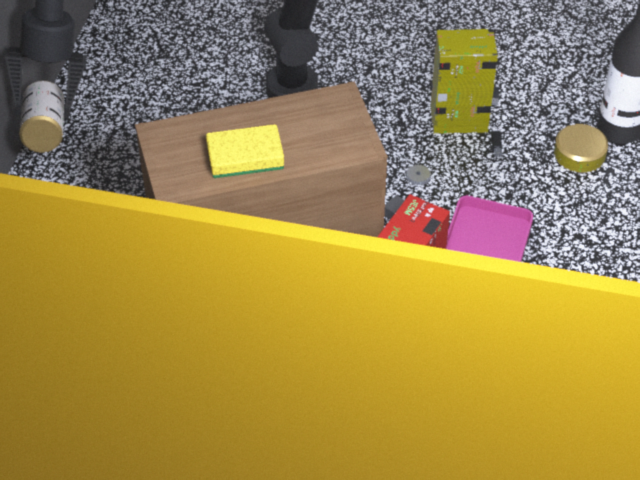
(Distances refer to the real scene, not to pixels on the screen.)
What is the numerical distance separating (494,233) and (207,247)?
71.7cm

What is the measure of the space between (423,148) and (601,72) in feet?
1.211

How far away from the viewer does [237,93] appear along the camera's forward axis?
2.389 meters

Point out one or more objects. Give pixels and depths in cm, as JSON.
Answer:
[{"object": "can", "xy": [580, 148], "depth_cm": 225.3}, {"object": "gear", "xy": [418, 174], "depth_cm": 226.4}]

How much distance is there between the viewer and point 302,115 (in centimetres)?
194.4

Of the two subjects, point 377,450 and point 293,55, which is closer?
point 377,450

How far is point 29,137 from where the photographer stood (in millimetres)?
2153

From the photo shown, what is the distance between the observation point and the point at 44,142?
2.162m

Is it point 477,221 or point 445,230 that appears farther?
point 477,221

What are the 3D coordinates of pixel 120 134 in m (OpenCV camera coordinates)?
(-0.335, -0.177, 2.325)

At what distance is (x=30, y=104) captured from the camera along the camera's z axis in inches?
85.62

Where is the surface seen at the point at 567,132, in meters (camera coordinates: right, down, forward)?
(0.407, -0.177, 2.277)

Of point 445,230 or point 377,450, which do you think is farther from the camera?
point 445,230

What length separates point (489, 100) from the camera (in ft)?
7.445

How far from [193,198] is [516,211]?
0.592 metres

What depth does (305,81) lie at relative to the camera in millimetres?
2353

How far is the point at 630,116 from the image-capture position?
2.260 m

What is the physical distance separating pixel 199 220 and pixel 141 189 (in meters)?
0.711
